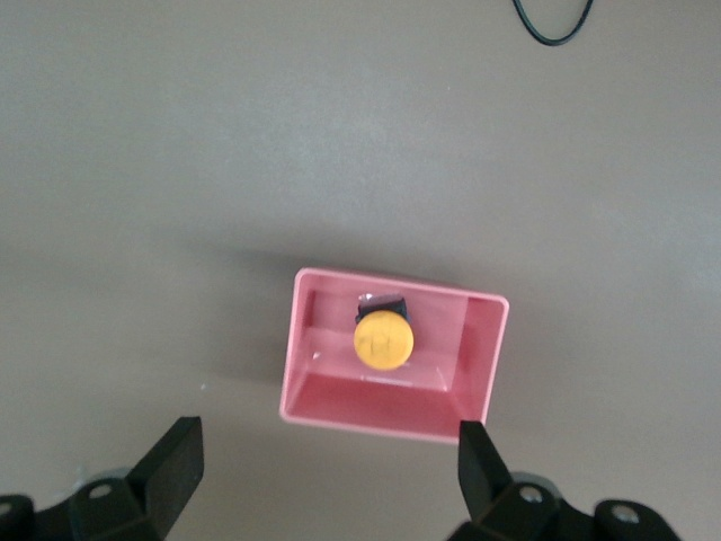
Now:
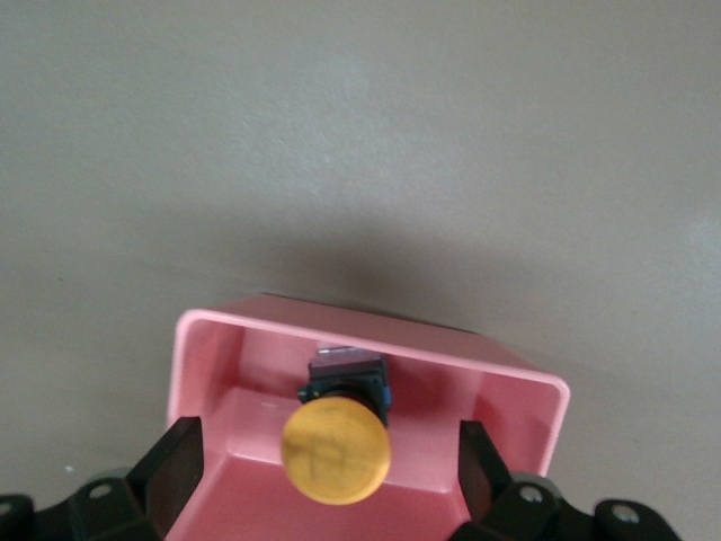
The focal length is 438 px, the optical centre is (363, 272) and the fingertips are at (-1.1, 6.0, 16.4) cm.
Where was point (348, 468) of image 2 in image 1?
[391, 347]
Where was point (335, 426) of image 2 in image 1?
[383, 324]
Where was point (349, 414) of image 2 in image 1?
[390, 318]
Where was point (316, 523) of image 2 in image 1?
[364, 404]
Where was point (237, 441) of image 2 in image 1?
[311, 360]
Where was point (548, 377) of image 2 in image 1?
[497, 296]
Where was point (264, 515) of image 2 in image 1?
[335, 398]
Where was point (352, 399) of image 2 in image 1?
[391, 312]
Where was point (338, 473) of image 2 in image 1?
[386, 351]
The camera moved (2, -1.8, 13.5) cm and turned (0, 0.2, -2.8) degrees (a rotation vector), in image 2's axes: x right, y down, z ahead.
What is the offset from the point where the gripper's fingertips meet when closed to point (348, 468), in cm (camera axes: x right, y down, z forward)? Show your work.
Same point in image 1: (391, 347)
Lens distortion: small
Without the rotation = (391, 347) rotated by (0, -0.2, 2.8) degrees = (386, 348)
Parallax in y = 348 − 468 = -120 px
Pixels from centre = 348 − 272 = 76 px
Depth = (focal length × move down − pixels from centre × move ahead) / parallax = (438 × (-1.8) − 76 × 13.5) / (-120) = (-788.4 − 1026) / (-120) = -1814.4 / (-120) = 15.1 cm
Right of the camera = (x − centre x) × depth / focal length = (348 − 363) × 15.1 / 438 = -0.5 cm
Down from the camera = (y − centre y) × depth / focal length = (468 − 272) × 15.1 / 438 = 6.8 cm
From the fingertips = (right, down, depth) − fingertips = (-0.5, 6.8, 15.1) − (-1.1, 6.0, 16.4) = (0.6, 0.8, -1.3) cm
Between the fingers? yes
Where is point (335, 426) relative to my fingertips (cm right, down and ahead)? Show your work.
Same point in image 1: (383, 324)
Lens distortion: small
Without the rotation = (383, 324) rotated by (0, -0.2, 2.8) degrees = (379, 325)
Parallax in y = 325 − 426 = -101 px
Pixels from centre = 325 − 272 = 53 px
Depth = (focal length × move down − pixels from centre × move ahead) / parallax = (438 × (-1.8) − 53 × 13.5) / (-101) = (-788.4 − 715.5) / (-101) = -1503.9 / (-101) = 14.9 cm
Right of the camera = (x − centre x) × depth / focal length = (335 − 363) × 14.9 / 438 = -1.0 cm
Down from the camera = (y − centre y) × depth / focal length = (426 − 272) × 14.9 / 438 = 5.2 cm
From the fingertips = (right, down, depth) − fingertips = (-1.0, 5.2, 14.9) − (-1.1, 6.0, 16.4) = (0.1, -0.8, -1.5) cm
Between the fingers? yes
